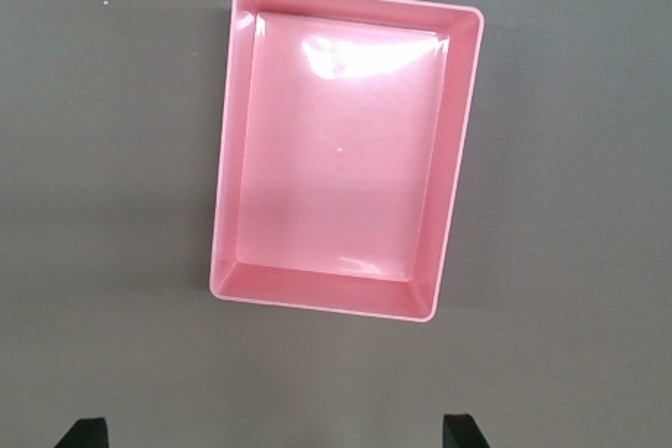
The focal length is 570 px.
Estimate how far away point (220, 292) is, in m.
0.61
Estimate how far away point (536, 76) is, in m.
0.64
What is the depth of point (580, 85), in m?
0.64
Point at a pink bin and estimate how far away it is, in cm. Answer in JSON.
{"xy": [350, 85], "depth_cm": 64.8}
